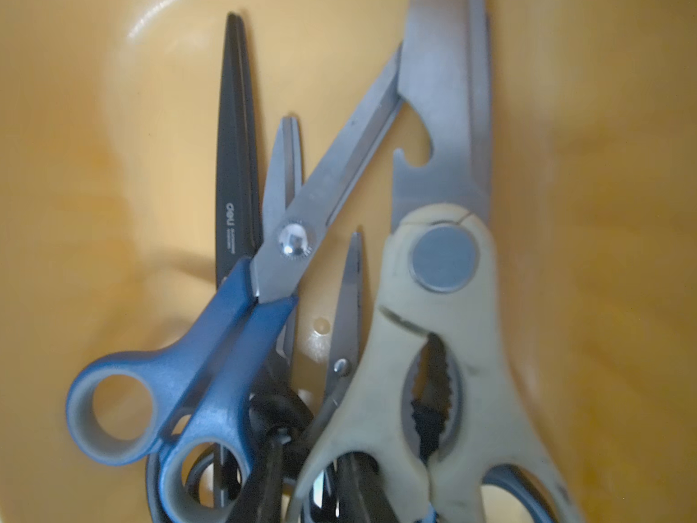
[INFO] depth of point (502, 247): 9.4cm
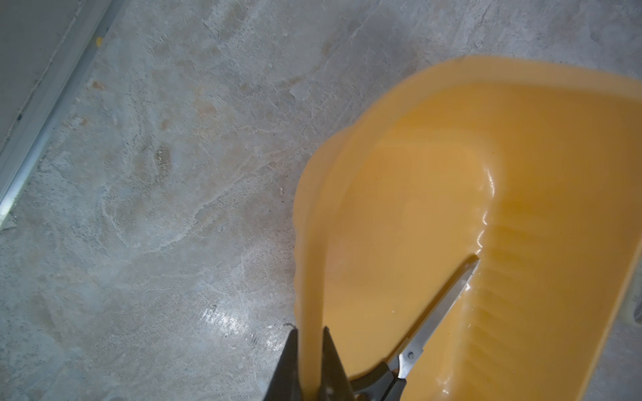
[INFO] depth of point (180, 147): 17.0cm
